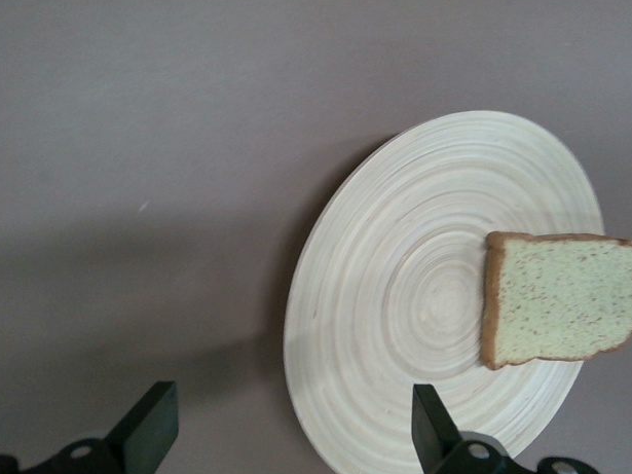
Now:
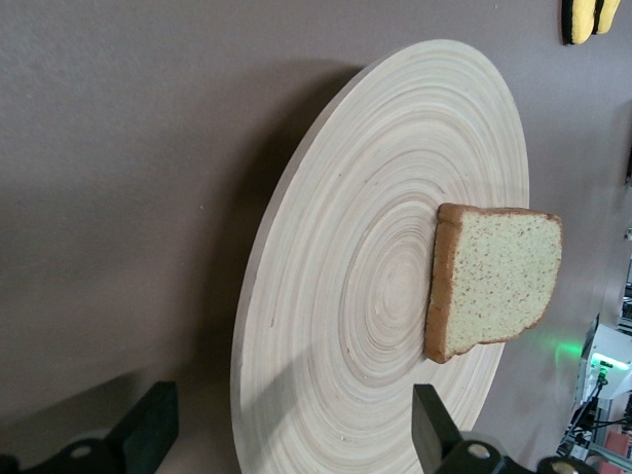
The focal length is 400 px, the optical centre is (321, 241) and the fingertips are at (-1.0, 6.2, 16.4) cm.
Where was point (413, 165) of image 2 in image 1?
[451, 203]
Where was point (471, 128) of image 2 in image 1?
[514, 169]
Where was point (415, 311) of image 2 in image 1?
[467, 322]
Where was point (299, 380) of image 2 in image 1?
[343, 358]
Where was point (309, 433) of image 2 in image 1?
[353, 398]
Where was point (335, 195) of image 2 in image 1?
[366, 232]
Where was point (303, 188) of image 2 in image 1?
[332, 230]
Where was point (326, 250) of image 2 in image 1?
[363, 270]
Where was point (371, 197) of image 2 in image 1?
[406, 231]
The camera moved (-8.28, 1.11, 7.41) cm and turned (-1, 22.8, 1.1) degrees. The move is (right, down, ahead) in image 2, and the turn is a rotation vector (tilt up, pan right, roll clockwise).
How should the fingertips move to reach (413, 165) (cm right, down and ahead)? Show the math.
In image 1: (451, 203)
Lens distortion: small
Without the rotation = (451, 203) rotated by (1, -22.8, -1.1) degrees = (287, 197)
Parallax in x = 287 − 413 = -126 px
Pixels from centre = 287 − 321 = -34 px
Depth = (focal length × move right − pixels from centre × move ahead) / parallax = (400 × (-8.28) − (-34) × 7.41) / (-126) = (-3312 − (-251.94)) / (-126) = -3060.06 / (-126) = 24.3 cm
Right of the camera = (x − centre x) × depth / focal length = (413 − 321) × 24.3 / 400 = 5.6 cm
Down from the camera = (y − centre y) × depth / focal length = (165 − 241) × 24.3 / 400 = -4.6 cm
Offset = (right, down, depth) − fingertips = (5.6, -4.6, 24.3) − (-1.0, 6.2, 16.4) = (6.6, -10.8, 7.9) cm
Would closing now pinch that exact spot? no
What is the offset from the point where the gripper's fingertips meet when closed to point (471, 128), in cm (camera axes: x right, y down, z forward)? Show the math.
In image 1: (514, 169)
Lens distortion: small
Without the rotation = (514, 169) rotated by (1, -22.8, -1.1) degrees = (341, 167)
Parallax in x = 341 − 471 = -130 px
Pixels from centre = 341 − 321 = 20 px
Depth = (focal length × move right − pixels from centre × move ahead) / parallax = (400 × (-8.28) − 20 × 7.41) / (-130) = (-3312 − 148.2) / (-130) = -3460.2 / (-130) = 26.6 cm
Right of the camera = (x − centre x) × depth / focal length = (471 − 321) × 26.6 / 400 = 10.0 cm
Down from the camera = (y − centre y) × depth / focal length = (128 − 241) × 26.6 / 400 = -7.5 cm
Offset = (right, down, depth) − fingertips = (10.0, -7.5, 26.6) − (-1.0, 6.2, 16.4) = (11.0, -13.7, 10.2) cm
Would closing now pinch that exact spot? no
